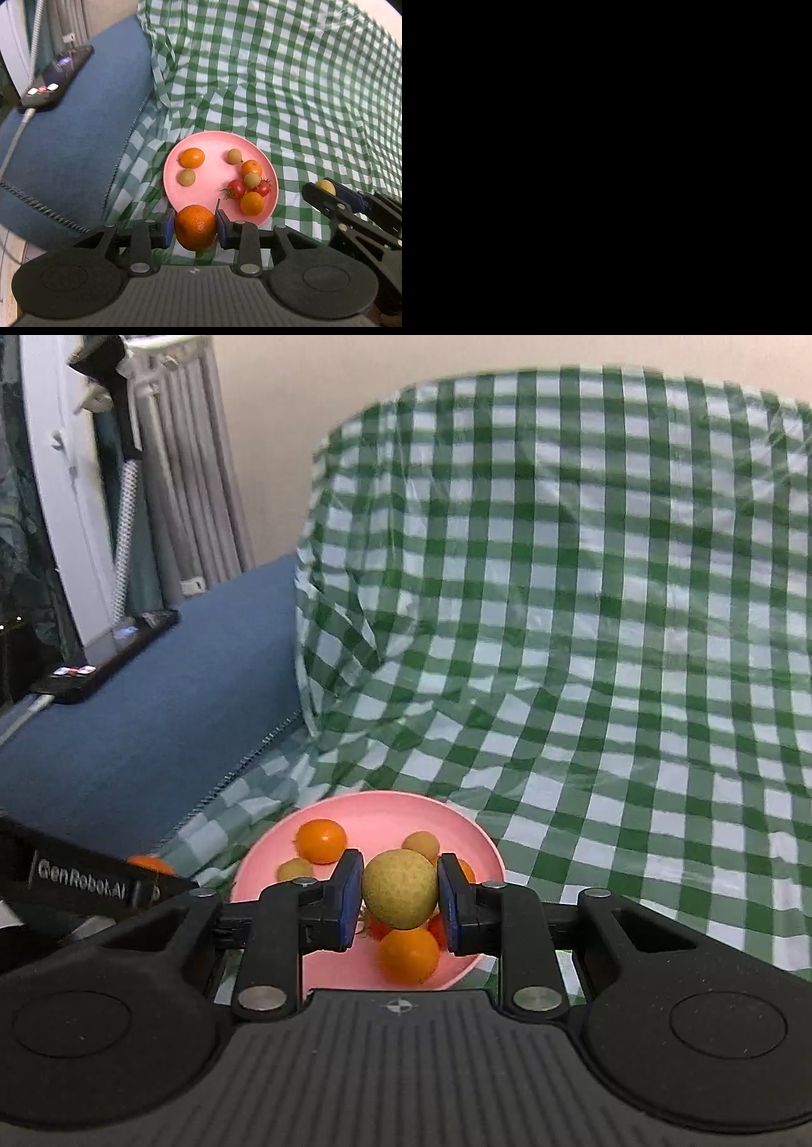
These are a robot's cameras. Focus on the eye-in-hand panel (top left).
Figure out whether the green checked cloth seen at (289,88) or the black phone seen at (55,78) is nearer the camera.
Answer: black phone
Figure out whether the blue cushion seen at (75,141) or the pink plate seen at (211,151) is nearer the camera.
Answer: blue cushion
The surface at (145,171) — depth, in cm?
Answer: 28.2
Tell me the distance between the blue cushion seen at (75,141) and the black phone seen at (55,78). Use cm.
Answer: 10.9
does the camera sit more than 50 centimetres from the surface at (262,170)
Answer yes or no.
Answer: no
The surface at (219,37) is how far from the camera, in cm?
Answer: 45.7
